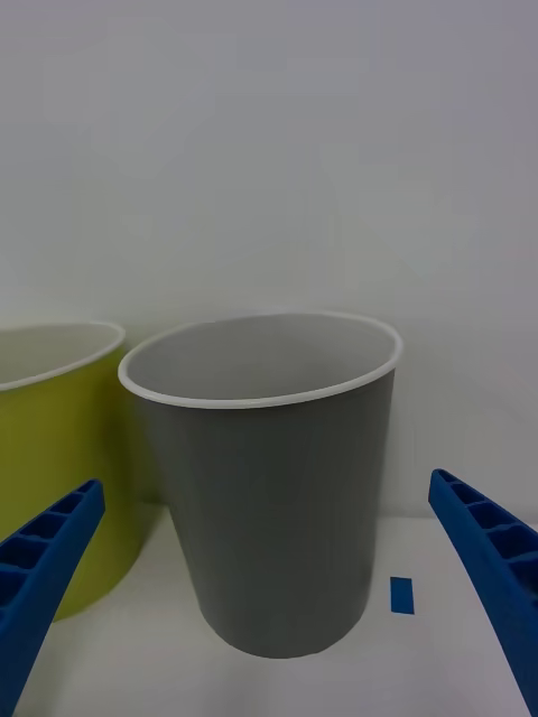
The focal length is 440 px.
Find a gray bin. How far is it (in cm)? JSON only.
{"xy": [276, 482], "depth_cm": 26.3}
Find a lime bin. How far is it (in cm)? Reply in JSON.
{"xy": [67, 447], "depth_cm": 33.8}
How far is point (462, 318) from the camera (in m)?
0.393
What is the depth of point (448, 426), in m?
0.432
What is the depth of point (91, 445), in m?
0.358
